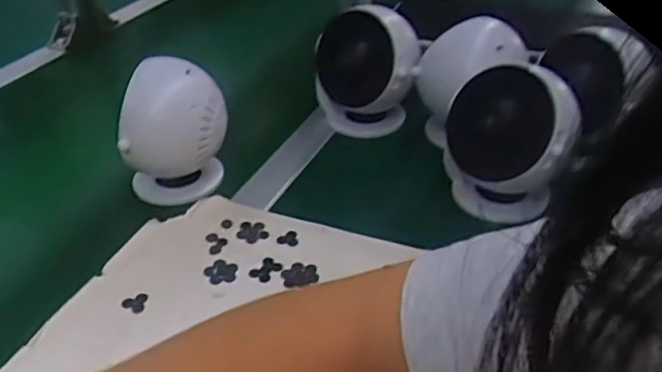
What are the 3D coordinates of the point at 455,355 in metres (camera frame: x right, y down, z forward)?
(0.056, 0.076, 0.283)

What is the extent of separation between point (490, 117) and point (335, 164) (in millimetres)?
204

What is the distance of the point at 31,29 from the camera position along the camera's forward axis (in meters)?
1.059

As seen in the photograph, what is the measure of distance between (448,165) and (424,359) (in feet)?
1.059

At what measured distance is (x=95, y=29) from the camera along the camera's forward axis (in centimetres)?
105.0

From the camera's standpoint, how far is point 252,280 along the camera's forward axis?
49.8 cm

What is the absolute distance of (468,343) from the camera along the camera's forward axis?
0.925 ft

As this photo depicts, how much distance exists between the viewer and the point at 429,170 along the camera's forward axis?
26.01 inches

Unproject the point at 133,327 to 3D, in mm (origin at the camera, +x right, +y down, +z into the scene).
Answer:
(-145, 104, 463)

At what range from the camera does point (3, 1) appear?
103.3 cm

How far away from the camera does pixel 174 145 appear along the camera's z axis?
0.552 meters

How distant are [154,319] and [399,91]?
1.097ft

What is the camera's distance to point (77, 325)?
17.83 inches

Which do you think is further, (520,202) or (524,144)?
(520,202)

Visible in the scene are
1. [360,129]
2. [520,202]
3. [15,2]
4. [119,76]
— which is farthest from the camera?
[119,76]

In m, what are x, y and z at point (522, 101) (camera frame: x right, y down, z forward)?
(0.161, -0.071, 0.531)

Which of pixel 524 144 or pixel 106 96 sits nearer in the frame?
pixel 524 144

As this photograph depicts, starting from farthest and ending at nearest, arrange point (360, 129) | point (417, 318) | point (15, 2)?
point (15, 2), point (360, 129), point (417, 318)

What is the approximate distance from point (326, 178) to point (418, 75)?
144 mm

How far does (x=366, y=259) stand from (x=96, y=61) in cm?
82.6

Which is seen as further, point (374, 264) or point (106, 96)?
point (106, 96)

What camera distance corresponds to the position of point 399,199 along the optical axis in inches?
26.65

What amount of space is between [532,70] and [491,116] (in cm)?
7.0
